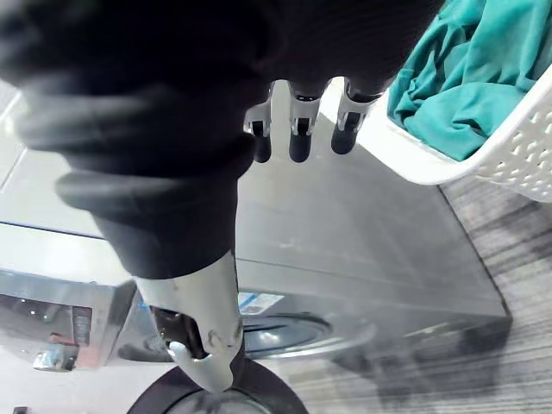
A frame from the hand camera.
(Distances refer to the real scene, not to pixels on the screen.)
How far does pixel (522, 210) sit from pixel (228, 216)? About 677 millimeters.
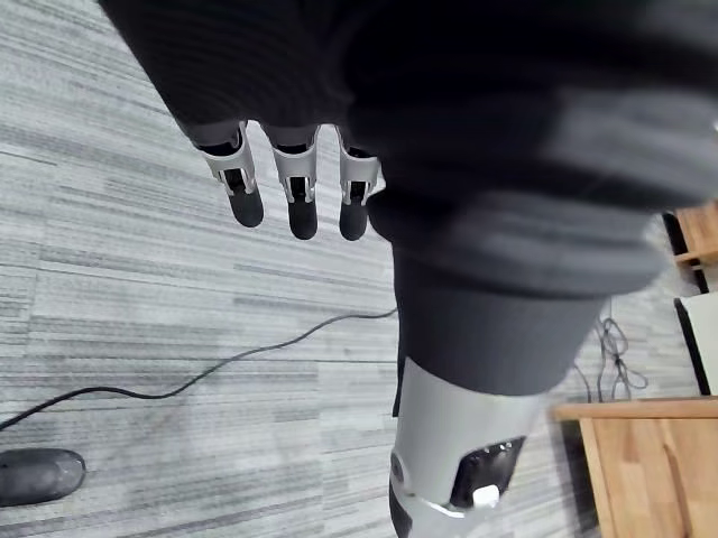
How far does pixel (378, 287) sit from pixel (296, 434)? About 390 millimeters.
